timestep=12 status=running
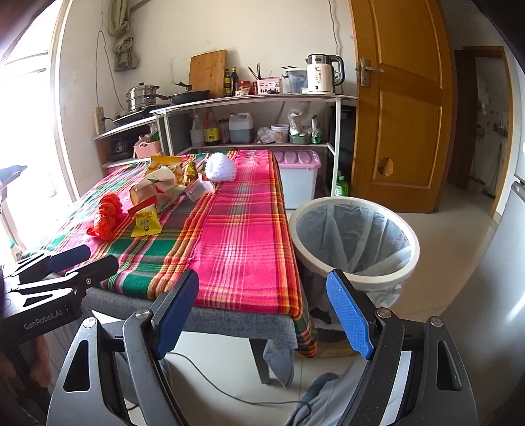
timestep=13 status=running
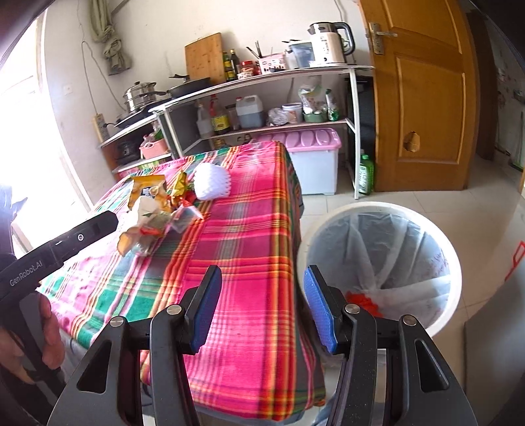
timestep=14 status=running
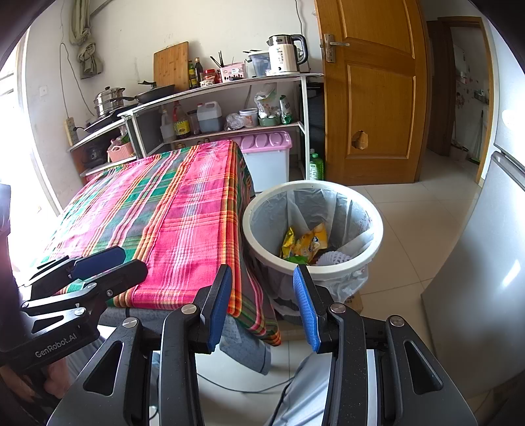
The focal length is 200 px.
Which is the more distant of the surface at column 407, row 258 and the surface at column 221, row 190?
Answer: In terms of distance to the camera, between the surface at column 407, row 258 and the surface at column 221, row 190 the larger belongs to the surface at column 407, row 258.
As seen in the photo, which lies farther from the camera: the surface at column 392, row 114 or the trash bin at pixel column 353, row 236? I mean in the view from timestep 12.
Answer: Measured from the camera, the farther of the surface at column 392, row 114 and the trash bin at pixel column 353, row 236 is the surface at column 392, row 114.
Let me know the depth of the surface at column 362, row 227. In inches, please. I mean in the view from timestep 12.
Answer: The surface at column 362, row 227 has a depth from the camera of 16 inches.
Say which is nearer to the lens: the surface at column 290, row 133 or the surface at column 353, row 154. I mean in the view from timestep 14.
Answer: Weighing the surface at column 290, row 133 against the surface at column 353, row 154 for camera distance, the nearer is the surface at column 353, row 154.
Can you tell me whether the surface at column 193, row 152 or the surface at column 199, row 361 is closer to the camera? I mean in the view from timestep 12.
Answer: Comparing the surface at column 193, row 152 and the surface at column 199, row 361, the smaller distance from the camera belongs to the surface at column 199, row 361.
